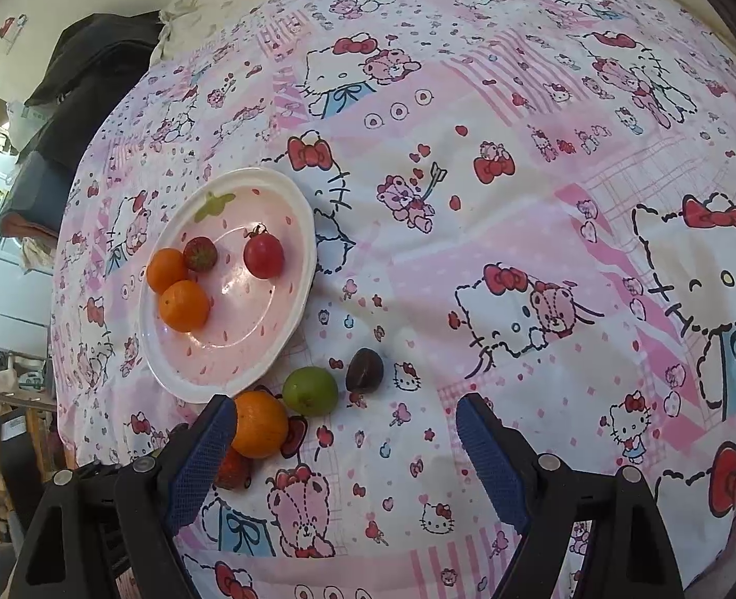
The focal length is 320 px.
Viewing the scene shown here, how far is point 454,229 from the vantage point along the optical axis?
189 mm

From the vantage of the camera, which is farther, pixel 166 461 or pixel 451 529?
pixel 451 529

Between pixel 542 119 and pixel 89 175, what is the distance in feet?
2.034

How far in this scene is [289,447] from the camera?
0.604 feet

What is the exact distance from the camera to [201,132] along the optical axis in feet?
1.067

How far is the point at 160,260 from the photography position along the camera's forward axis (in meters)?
0.240

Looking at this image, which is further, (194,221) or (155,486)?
(194,221)

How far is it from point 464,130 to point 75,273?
510 mm

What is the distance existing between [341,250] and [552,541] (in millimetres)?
194

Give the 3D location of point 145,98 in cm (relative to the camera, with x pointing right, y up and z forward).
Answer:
(-44.3, 42.2, 43.9)

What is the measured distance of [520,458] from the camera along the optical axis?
2.77 inches

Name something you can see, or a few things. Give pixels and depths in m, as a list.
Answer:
- green fruit (310, 390): 0.176 m
- plate (302, 216): 0.218 m
- Hello Kitty cloth (516, 226): 0.169 m
- dark plum (365, 371): 0.174 m

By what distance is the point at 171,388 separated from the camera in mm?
213

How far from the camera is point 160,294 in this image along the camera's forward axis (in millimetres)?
247

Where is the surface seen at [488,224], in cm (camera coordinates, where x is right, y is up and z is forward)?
(7.2, 4.5, 17.9)

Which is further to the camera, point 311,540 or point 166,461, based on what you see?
point 311,540

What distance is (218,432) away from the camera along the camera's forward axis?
8.9 cm

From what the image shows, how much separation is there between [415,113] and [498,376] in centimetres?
18.7
